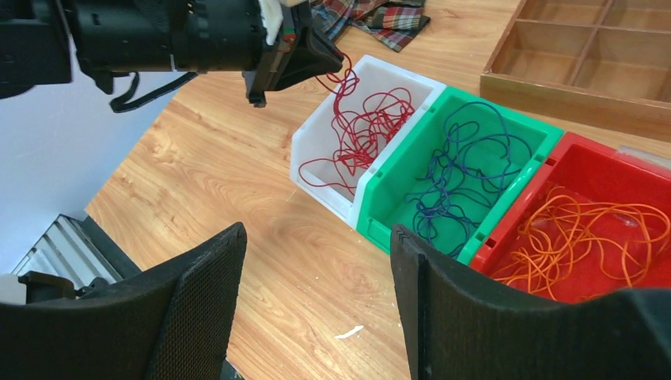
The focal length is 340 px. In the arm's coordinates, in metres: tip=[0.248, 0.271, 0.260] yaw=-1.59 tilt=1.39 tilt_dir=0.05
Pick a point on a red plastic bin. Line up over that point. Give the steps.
Red plastic bin: pixel (604, 176)
Going straight down, the gripper lands at: (410, 316)
Error right in the image ~ 0.189 m
Error up in the image ~ 0.097 m
Image right, in the arm's axes = (cos(yaw), sin(yaw)) = (cos(-1.59), sin(-1.59)) = (-0.019, -1.000)
Image up, in the arm's axes = (-sin(yaw), cos(yaw)) = (1.000, -0.019)
Move = error right * image right + error up * image up = 0.189 * (-0.019, -1.000) + 0.097 * (1.000, -0.019) = (0.093, -0.191) m
Target = tip + move = (0.248, 0.271) + (0.093, -0.191) = (0.341, 0.080) m
Distance to move = sqrt(0.093**2 + (-0.191)**2) = 0.212 m
Lined up before moving (within 0.02 m)? 0.212 >= 0.02, so no
